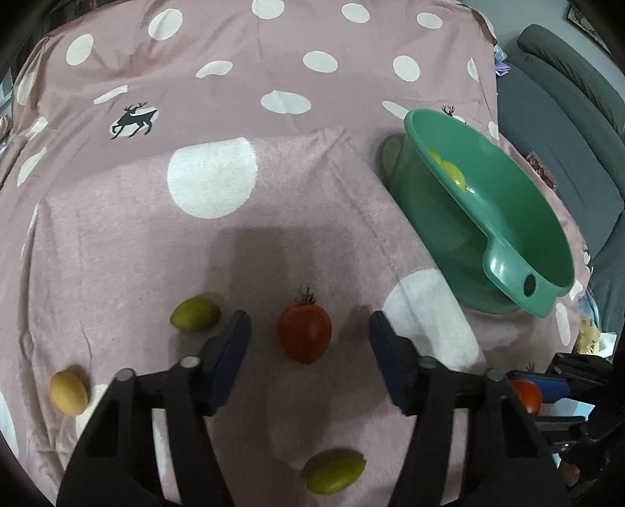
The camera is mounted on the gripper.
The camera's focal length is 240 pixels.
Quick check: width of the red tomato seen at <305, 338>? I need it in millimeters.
About 29 millimeters across.
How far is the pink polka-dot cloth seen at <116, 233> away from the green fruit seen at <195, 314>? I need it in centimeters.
Close to 9.0 centimeters.
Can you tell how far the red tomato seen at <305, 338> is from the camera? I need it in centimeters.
The camera is 11.0 centimeters from the red tomato seen at <305, 338>.
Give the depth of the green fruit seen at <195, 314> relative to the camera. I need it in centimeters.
About 11.0 centimeters from the camera.
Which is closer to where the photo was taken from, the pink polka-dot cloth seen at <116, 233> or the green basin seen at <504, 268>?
That's the green basin.
